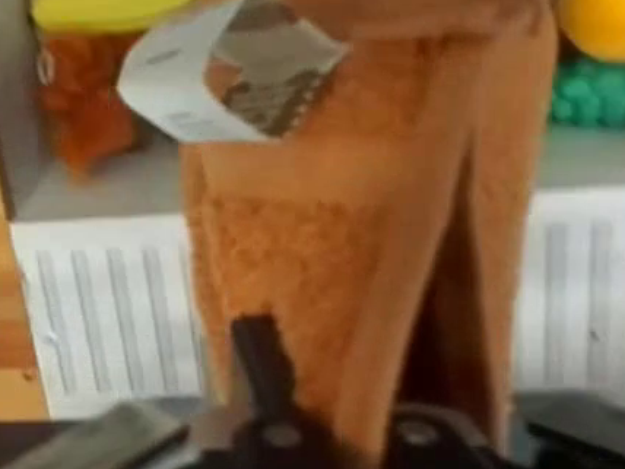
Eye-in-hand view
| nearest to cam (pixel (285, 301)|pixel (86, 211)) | Pixel (285, 301). |
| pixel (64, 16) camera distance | 51 cm. |
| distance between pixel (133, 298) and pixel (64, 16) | 14 cm. |
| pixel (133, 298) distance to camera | 51 cm. |
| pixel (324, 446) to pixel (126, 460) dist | 3 cm. |
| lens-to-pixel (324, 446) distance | 13 cm. |
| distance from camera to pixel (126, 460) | 11 cm. |
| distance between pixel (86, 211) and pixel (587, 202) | 22 cm. |
